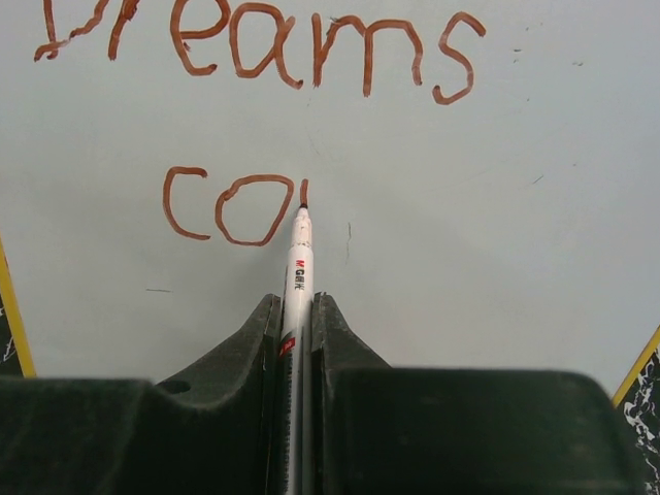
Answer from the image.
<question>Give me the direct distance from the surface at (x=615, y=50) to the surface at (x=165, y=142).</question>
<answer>Approximately 18.5 centimeters.</answer>
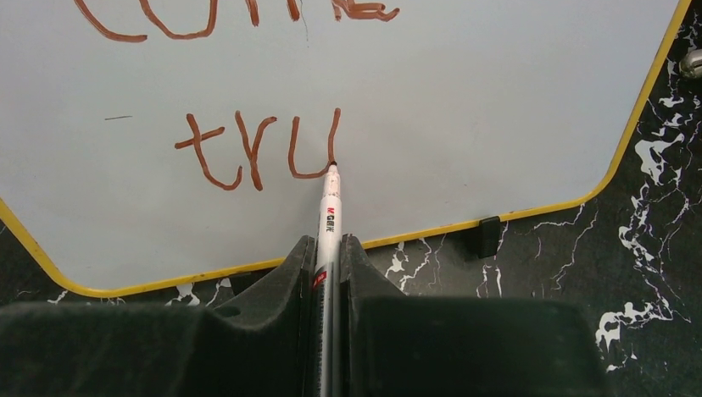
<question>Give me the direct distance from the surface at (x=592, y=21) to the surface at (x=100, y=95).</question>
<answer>Approximately 23.5 centimeters.</answer>
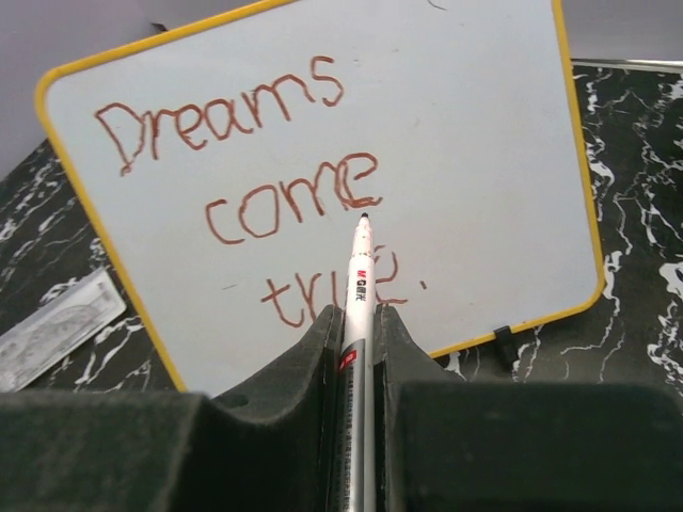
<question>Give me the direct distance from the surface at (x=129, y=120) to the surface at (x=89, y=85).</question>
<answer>Approximately 3.0 centimeters.</answer>
